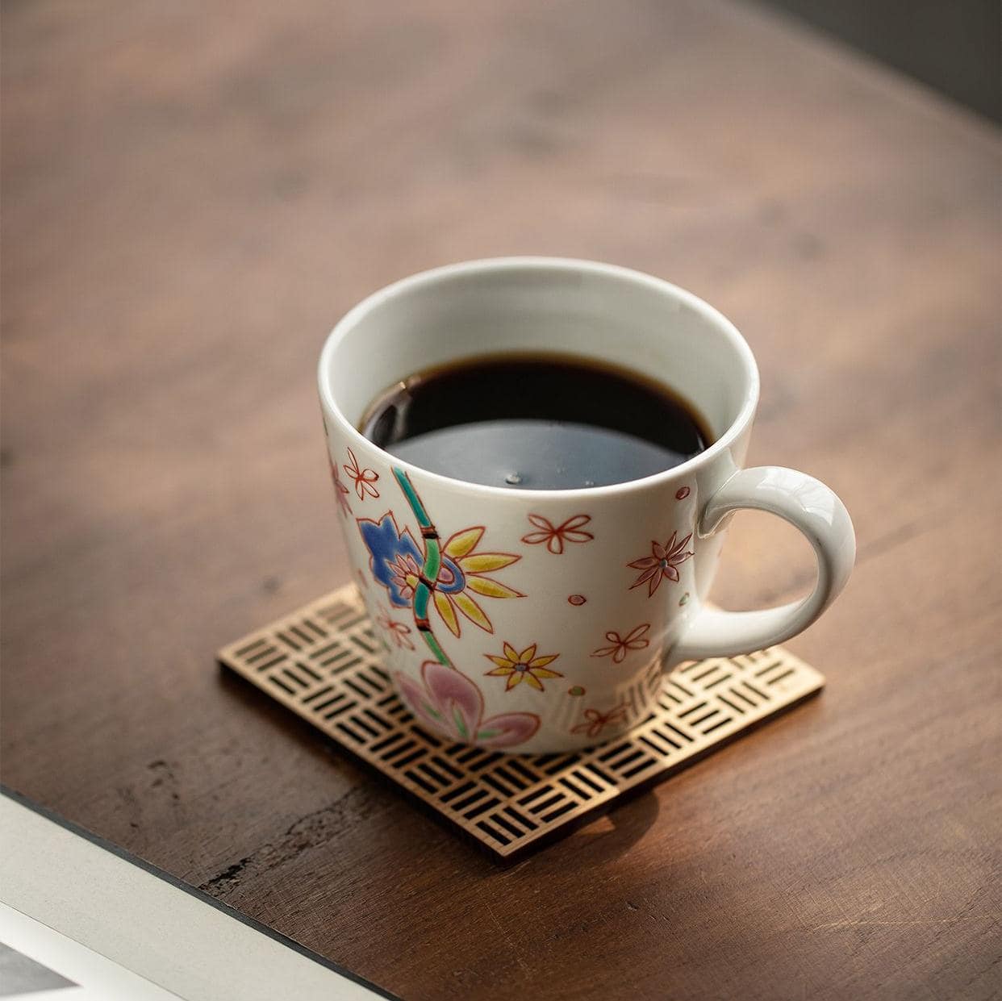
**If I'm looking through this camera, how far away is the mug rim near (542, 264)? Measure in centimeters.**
46.5 cm

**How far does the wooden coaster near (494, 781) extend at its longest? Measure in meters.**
0.125 m

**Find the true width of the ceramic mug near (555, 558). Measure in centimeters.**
8.2 cm

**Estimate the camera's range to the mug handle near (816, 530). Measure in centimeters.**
41.1 cm

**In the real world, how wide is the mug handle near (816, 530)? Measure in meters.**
0.029 m

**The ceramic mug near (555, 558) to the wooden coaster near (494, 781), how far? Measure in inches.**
2.3 in

